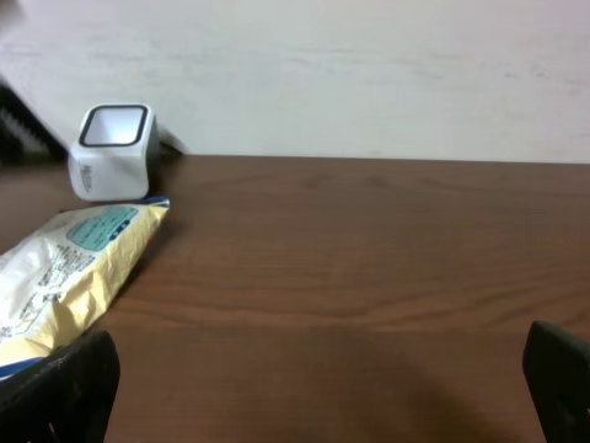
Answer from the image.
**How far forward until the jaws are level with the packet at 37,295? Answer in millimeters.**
169

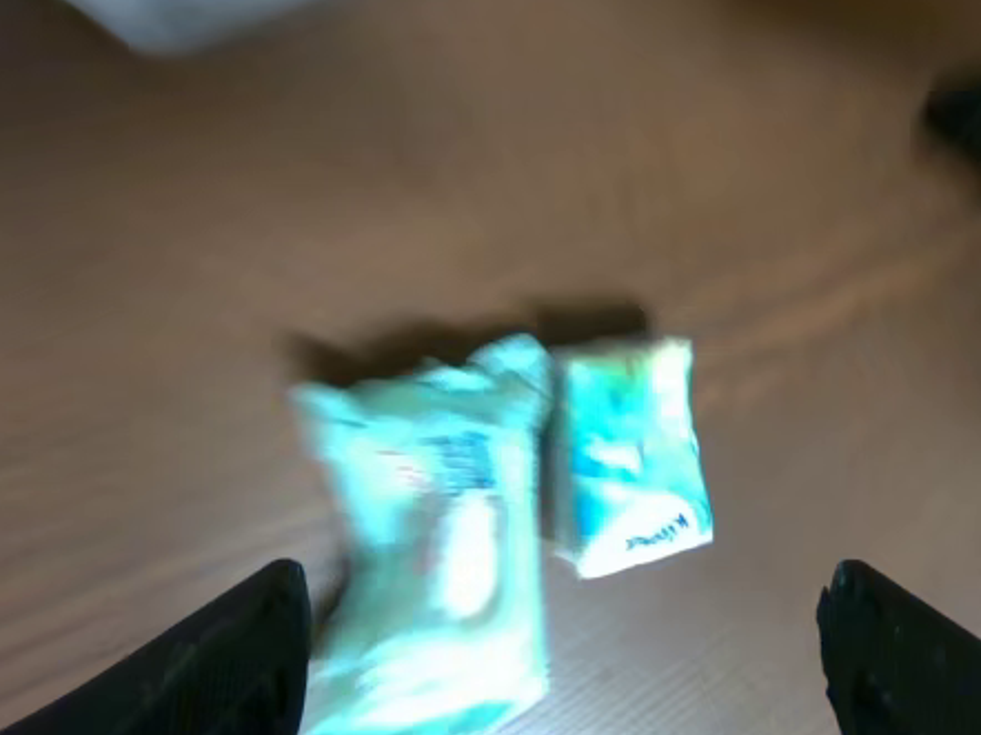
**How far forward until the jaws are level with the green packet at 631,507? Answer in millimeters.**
116

